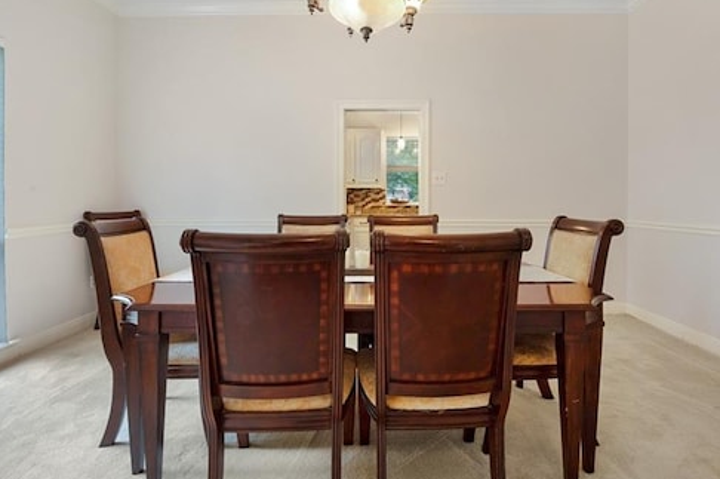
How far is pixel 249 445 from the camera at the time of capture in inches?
71.2

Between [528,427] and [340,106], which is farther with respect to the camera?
[340,106]

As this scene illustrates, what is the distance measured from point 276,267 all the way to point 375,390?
1.76 ft

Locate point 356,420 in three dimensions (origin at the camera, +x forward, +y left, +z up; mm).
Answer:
(1868, 14, -822)

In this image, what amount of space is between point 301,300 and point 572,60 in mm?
3620

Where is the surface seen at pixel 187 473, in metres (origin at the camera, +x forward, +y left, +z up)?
(1.64, 0.68, -0.92)

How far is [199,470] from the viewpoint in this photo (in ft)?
5.45

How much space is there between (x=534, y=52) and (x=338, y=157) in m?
2.04

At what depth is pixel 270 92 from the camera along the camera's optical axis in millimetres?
3588

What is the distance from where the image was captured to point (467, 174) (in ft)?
11.8

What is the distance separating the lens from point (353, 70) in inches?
139

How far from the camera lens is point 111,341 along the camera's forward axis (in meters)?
1.66

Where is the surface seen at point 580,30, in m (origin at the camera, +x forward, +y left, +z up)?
(3.42, -2.02, 1.92)

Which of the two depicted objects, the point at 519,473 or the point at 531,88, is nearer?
the point at 519,473

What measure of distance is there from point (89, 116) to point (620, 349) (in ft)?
15.0

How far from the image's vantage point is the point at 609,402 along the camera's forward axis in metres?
2.11

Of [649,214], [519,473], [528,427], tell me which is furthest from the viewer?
[649,214]

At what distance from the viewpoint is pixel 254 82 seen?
11.8ft

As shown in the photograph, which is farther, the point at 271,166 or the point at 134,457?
the point at 271,166

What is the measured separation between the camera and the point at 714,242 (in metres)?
2.69

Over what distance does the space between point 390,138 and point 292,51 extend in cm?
254

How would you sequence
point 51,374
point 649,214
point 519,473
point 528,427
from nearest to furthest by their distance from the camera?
point 519,473
point 528,427
point 51,374
point 649,214

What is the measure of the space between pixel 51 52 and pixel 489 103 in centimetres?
359
